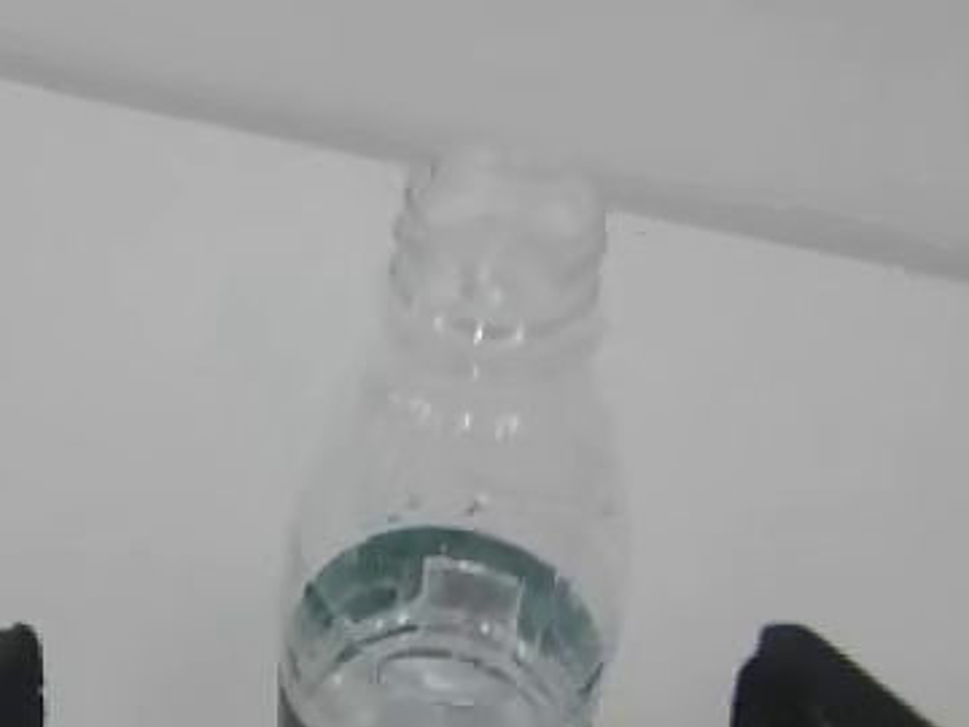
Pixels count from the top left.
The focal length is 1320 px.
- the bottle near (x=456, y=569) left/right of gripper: right
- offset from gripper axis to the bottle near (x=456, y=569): right: 1.4 centimetres, then down: 4.4 centimetres
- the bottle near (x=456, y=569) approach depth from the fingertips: 8.9 centimetres
